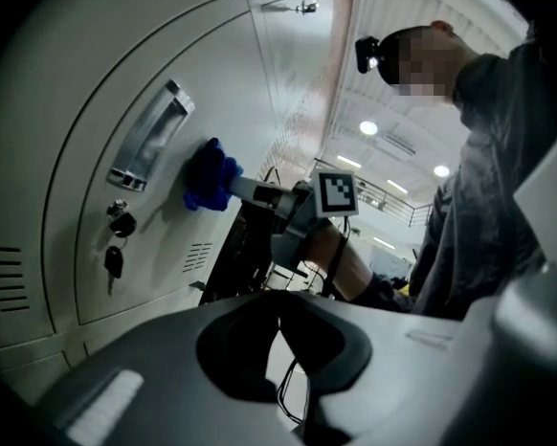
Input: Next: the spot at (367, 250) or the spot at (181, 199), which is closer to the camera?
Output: The spot at (181, 199)
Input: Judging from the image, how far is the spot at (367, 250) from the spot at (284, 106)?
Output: 395 cm
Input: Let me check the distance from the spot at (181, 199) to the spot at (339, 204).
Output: 20 cm
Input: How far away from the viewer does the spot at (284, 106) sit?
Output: 31 cm
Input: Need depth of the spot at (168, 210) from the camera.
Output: 15 cm
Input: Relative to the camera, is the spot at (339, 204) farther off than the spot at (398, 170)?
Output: No
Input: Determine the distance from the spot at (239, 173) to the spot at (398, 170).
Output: 536 cm
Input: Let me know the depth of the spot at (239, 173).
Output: 19 cm
